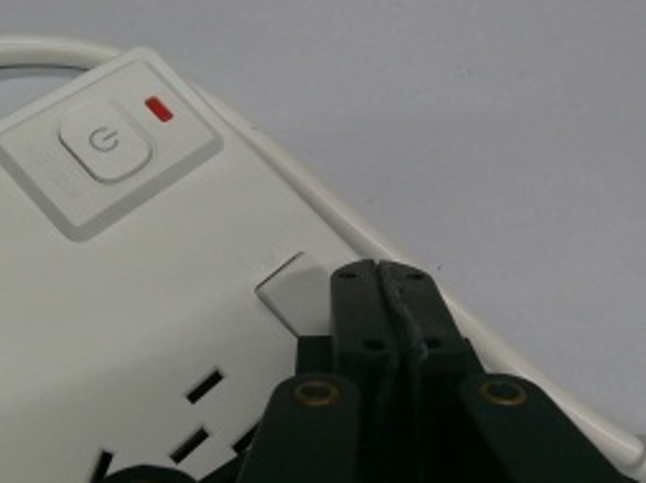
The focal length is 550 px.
- After a quarter turn clockwise of the image, which of the power strip or the power button at pixel (100, 136) lies closer to the left edge?
- The power strip
- To drag the power strip away from the centre of the photo, which way should it be pulled, left or right?
- Left
- Which of the power button at pixel (100, 136) or the power strip sits with a smaller gap to the image's upper border?
- The power button
